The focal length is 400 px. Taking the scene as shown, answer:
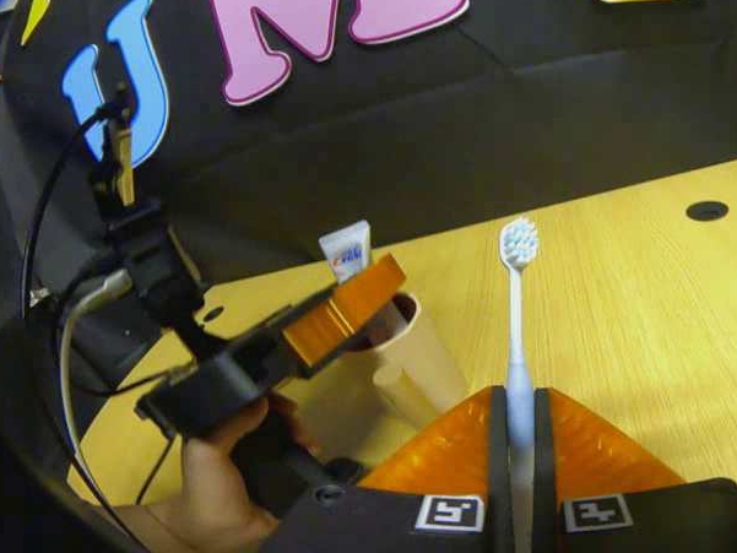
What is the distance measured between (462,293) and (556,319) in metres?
0.129

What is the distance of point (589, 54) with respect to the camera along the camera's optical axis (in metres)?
0.335

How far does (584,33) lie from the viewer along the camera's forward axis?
319mm

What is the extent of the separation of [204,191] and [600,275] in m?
0.641

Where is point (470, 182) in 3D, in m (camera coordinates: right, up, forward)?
(0.136, 0.146, 0.511)

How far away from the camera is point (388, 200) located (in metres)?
0.572

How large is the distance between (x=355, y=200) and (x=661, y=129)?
45.3 centimetres

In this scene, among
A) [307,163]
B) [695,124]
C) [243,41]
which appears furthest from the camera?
[307,163]

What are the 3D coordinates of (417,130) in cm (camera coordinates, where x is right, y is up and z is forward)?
(5.5, 21.1, 47.4)

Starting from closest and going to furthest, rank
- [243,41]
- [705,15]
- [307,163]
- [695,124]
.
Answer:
[705,15], [695,124], [243,41], [307,163]

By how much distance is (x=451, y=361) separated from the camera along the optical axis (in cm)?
28.7

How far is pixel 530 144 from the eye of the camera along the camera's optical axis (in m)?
0.443

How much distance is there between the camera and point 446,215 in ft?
1.847

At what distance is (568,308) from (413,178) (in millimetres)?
307

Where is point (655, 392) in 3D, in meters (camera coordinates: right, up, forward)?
(0.177, -0.098, 0.200)

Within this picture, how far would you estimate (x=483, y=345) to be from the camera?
0.342 metres

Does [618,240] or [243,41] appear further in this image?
[243,41]

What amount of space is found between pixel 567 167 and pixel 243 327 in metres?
0.581

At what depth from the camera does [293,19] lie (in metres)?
0.403

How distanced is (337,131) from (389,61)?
5.10 inches

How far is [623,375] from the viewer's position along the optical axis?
0.750 ft

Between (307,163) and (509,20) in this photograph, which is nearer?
(509,20)

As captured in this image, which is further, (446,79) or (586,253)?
(446,79)
